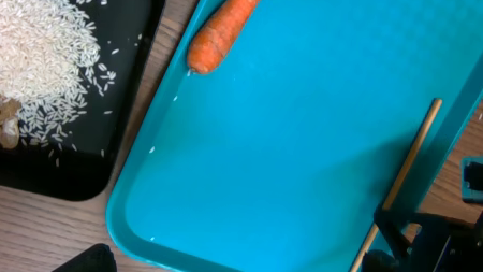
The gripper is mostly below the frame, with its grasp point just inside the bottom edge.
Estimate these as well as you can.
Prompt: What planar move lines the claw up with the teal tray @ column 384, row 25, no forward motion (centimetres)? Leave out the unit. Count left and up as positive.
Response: (-14.0, 2.4)

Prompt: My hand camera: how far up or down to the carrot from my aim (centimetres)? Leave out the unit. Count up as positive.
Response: 2.3

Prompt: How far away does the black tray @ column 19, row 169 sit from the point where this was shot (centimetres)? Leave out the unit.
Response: 28.1

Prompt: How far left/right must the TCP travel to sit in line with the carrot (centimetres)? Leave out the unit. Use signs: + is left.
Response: 1.9

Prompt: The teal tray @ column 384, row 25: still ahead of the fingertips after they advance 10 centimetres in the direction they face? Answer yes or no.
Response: Yes.

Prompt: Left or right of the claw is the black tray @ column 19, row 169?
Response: left

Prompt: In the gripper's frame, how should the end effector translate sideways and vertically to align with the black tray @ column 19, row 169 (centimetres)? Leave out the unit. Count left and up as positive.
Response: (17.8, -7.3)

